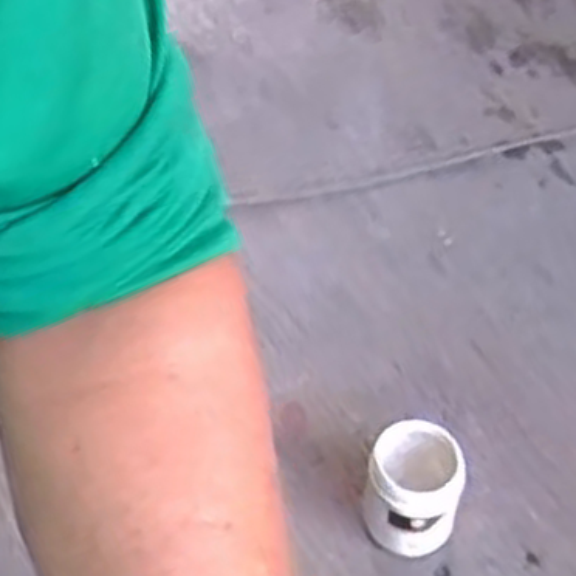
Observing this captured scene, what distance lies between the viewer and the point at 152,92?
343 millimetres

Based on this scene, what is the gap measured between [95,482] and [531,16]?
1.794 metres

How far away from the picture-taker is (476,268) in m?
1.606

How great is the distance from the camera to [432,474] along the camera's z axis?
131.6cm

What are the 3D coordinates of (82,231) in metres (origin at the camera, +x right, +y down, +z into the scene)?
(-0.060, -0.017, 0.336)

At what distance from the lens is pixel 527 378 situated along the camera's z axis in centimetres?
151.1

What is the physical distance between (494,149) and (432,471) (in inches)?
24.67

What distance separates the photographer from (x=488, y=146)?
1.771m

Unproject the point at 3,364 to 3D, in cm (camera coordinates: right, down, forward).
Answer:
(-9.2, 2.5, 37.2)

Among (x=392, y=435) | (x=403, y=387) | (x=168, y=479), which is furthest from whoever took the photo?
(x=403, y=387)

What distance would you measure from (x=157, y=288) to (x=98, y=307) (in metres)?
0.019

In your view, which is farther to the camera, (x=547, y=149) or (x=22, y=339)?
(x=547, y=149)

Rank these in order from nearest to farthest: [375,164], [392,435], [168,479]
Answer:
1. [168,479]
2. [392,435]
3. [375,164]

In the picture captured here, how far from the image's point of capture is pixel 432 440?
4.329ft

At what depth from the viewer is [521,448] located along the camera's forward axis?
4.740 ft

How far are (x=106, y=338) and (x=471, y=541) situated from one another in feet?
3.565

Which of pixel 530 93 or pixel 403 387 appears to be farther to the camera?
pixel 530 93

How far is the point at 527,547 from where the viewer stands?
4.471ft

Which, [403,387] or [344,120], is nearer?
[403,387]

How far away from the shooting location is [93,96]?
1.039ft

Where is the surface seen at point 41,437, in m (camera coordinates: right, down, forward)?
(-0.075, 0.045, 0.352)

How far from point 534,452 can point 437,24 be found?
2.668ft

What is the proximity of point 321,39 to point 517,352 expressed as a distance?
27.76 inches
